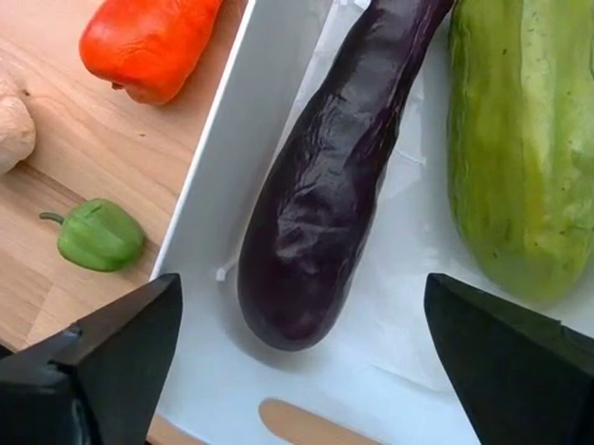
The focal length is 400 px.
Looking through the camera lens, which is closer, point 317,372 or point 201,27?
point 201,27

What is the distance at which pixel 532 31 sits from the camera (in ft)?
0.397

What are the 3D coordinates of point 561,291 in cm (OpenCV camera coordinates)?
(9.1, 2.4, 14.2)

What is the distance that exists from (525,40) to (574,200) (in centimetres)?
5.0

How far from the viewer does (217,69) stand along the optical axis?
0.573 feet

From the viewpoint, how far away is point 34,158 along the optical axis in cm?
18.6

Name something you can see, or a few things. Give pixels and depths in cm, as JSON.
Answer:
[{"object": "white tray", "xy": [248, 124], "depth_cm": 13.1}, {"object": "small green pepper", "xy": [99, 235], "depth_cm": 16.5}, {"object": "purple eggplant", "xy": [335, 186], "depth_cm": 13.6}, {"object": "green cucumber", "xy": [541, 136], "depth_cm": 12.2}]

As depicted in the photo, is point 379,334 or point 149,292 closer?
point 149,292

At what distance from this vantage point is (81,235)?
16.3 cm

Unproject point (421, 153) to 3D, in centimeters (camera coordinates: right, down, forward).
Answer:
(5.2, -2.9, 17.2)

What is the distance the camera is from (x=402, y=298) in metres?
0.179

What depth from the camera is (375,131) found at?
0.138 metres

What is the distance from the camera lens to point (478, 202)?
0.139 m

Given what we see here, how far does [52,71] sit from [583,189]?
21.7 centimetres

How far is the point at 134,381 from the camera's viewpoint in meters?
0.073

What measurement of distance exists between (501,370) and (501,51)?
0.096 meters

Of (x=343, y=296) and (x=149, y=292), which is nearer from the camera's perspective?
(x=149, y=292)

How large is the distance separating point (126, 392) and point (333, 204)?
87 millimetres
